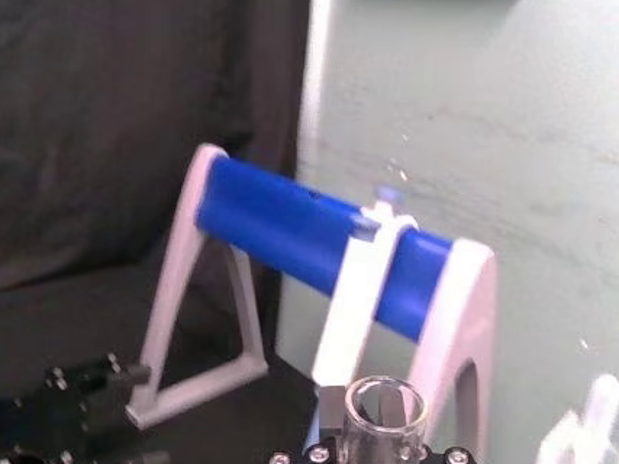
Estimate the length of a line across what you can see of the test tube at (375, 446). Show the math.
Physical size ≈ 1.7 cm
Edges: (341, 443), (419, 452)
Apparent size = √((419 - 341)² + (452 - 443)²) = 79 px
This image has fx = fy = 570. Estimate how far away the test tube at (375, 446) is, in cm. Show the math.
Distance from the camera = focal length · physical size / apparent size = 570 · 1.7 / 79 = 12.3 cm
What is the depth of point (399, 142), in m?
0.88
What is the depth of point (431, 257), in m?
0.37
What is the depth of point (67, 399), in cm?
41.1
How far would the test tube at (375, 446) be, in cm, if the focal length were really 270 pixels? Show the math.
Distance from the camera = focal length · physical size / apparent size = 270 · 1.7 / 79 = 5.8 cm
